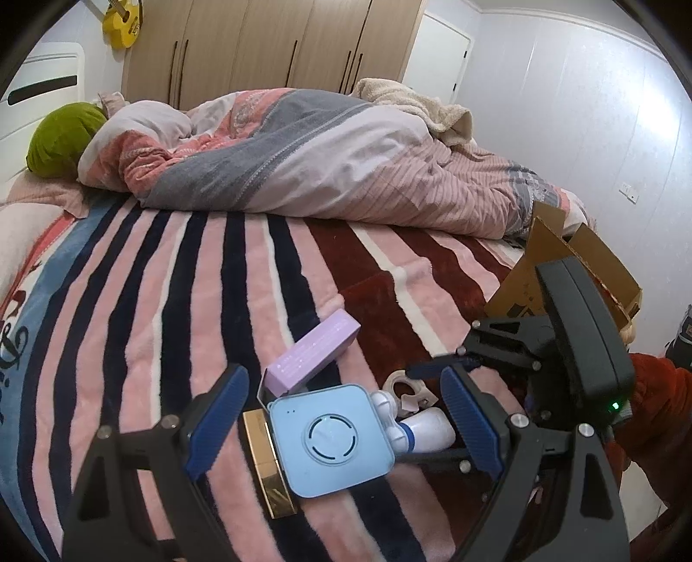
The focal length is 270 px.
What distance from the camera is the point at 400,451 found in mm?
172

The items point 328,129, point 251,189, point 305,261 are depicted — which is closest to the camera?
point 305,261

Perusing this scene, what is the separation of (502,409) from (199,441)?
10.3cm

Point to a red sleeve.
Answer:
(657,406)

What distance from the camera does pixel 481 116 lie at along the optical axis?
2.027 meters

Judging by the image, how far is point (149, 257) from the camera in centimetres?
29.0

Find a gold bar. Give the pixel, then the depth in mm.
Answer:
(268, 466), 156 mm

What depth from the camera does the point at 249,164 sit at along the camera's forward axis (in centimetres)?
37.8

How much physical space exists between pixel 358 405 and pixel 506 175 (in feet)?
2.558

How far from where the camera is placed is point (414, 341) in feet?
0.930

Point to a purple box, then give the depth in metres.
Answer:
(311,352), 0.203 metres

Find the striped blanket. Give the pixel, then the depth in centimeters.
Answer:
(173, 303), 24.8 centimeters

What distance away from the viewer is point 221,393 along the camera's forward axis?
0.288ft

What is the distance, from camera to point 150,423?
15.4 centimetres

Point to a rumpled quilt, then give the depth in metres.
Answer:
(303,160), 0.387 metres

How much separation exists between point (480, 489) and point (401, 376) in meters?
0.138

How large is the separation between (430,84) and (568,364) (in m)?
3.181

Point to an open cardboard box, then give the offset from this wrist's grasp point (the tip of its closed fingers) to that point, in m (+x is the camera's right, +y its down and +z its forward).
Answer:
[517,287], offset (0.221, -0.041, 0.156)

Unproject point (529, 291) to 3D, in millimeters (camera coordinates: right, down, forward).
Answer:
(227, -1, 271)

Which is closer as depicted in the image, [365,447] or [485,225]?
[365,447]

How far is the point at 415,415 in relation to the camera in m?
0.208

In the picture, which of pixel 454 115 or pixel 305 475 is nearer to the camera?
pixel 305 475

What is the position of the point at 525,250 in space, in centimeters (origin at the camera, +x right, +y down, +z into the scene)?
(22.0, -5.1, 26.6)
